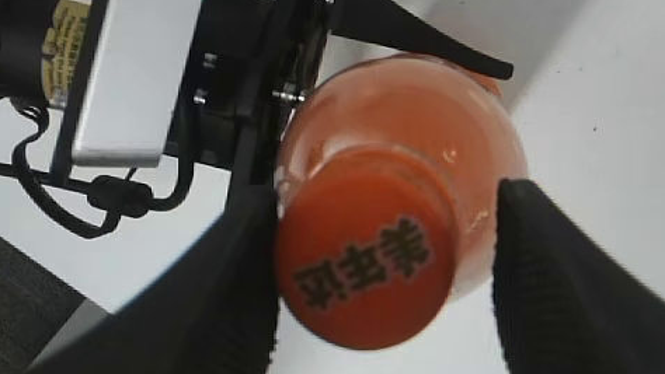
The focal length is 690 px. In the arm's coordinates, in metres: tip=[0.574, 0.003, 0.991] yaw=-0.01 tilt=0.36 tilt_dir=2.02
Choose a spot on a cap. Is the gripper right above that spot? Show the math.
Cap: at (364, 265)
Where the gripper would land: (388, 235)
Error right in the picture: about -0.001 m
Error up in the picture: about 0.000 m
Picture right, in the arm's axes = (cos(yaw), sin(yaw)) = (cos(-0.01), sin(-0.01)) = (1.000, -0.010)
Picture up, in the arm's axes = (-sin(yaw), cos(yaw)) = (0.010, 1.000)
Move = error right * picture right + error up * picture up = -0.001 * (1.000, -0.010) + 0.000 * (0.010, 1.000) = (-0.001, 0.000) m
New position = tip + move = (0.574, 0.003) + (-0.001, 0.000) = (0.573, 0.003) m
Length of the move = sqrt((-0.001)^2 + 0.000^2) = 0.001 m
Lined up (within 0.02 m)? 0.001 < 0.02, so yes
